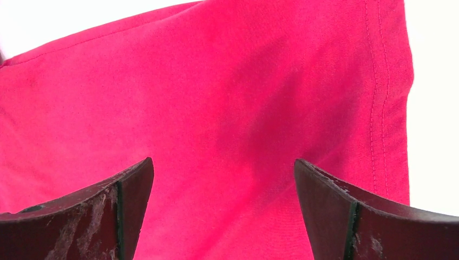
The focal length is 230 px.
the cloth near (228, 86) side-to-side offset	0.3 centimetres to the right
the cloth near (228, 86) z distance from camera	17.8 centimetres
